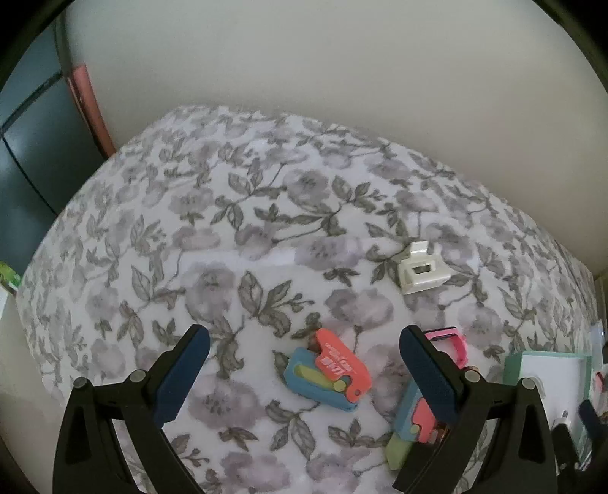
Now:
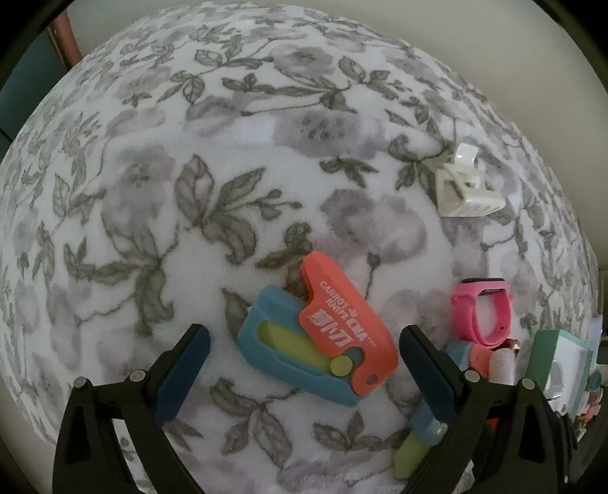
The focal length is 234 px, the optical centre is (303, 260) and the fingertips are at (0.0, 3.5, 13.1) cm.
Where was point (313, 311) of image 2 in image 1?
[322, 358]
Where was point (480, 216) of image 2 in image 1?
[436, 287]
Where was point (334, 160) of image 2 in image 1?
[332, 271]
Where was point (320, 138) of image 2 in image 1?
[322, 257]
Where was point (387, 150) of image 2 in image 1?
[365, 257]
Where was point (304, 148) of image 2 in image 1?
[313, 264]
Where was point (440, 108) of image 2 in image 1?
[408, 205]
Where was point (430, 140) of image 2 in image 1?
[395, 243]
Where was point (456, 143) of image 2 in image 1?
[418, 236]
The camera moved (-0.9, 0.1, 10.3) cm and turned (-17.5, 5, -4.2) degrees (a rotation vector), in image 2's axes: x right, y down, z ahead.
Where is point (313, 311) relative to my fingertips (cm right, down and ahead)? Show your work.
In image 1: (322, 358)
Lens distortion: too large to triangulate
Depth by eye ≈ 9.9 cm
Right of the camera = (x - centre x) × depth / focal length = (313 - 303) × 9.9 / 234 = 0.4 cm
Down from the camera = (y - centre y) × depth / focal length = (311 - 260) × 9.9 / 234 = 2.2 cm
From the fingertips = (right, down, depth) - fingertips = (0.4, 2.2, 9.9) - (0.0, 3.5, 13.1) = (0.4, -1.3, -3.2) cm
Would closing now pinch that exact spot? no
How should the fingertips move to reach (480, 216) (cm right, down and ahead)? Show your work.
In image 1: (436, 287)
Lens distortion: too large to triangulate
Depth by eye ≈ 14.7 cm
Right of the camera ≈ 14.5 cm
Down from the camera ≈ -3.6 cm
From the fingertips = (right, down, depth) - fingertips = (14.5, -3.6, 14.7) - (0.0, 3.5, 13.1) = (14.5, -7.1, 1.6) cm
Would closing now pinch that exact spot? no
